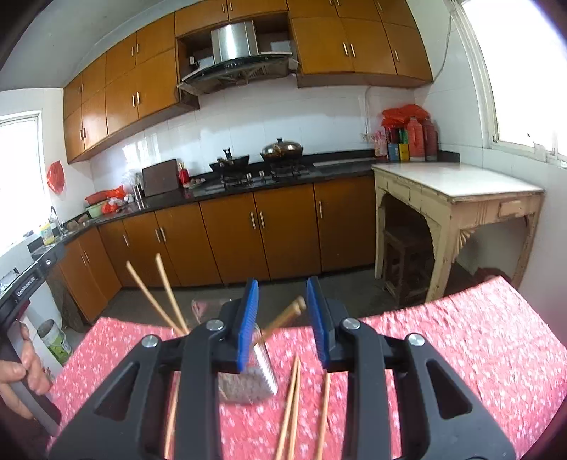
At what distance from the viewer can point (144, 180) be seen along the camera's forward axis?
1811 millimetres

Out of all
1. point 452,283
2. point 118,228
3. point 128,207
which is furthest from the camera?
point 128,207

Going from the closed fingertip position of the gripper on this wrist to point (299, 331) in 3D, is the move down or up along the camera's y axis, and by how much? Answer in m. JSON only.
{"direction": "down", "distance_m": 0.173}

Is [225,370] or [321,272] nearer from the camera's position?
[225,370]

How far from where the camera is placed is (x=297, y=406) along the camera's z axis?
25.8 cm

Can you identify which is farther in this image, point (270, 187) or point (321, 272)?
point (321, 272)

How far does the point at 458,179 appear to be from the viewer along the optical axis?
0.682 m

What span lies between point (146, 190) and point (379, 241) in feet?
6.901

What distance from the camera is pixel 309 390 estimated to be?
287mm

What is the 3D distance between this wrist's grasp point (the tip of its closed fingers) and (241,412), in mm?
293

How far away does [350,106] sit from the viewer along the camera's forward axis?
1619 mm

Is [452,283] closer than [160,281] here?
Yes

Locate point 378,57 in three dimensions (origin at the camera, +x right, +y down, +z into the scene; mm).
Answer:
(722, -1307, 1127)

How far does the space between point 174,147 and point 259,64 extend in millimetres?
1108

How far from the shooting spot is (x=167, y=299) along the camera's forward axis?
1524mm

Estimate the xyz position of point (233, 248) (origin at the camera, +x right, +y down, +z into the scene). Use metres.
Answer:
(-0.343, 0.121, 1.499)

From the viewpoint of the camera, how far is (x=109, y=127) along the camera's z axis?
4.323 ft

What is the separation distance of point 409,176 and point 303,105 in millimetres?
1227

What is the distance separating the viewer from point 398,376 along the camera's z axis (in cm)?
6.2

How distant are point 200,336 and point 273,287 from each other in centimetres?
154.8

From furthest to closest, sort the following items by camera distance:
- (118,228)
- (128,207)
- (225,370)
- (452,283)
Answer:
(128,207) > (118,228) > (452,283) > (225,370)

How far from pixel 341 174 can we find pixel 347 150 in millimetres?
626

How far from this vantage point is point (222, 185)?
1.533 metres

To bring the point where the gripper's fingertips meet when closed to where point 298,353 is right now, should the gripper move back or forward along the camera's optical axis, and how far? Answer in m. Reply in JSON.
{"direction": "forward", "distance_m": 0.235}

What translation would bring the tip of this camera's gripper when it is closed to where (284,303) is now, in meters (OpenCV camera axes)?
(0.007, 0.442, 1.256)

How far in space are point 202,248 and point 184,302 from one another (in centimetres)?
46.1

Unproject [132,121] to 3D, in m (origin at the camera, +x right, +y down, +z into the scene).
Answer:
(-1.244, -0.911, 1.317)
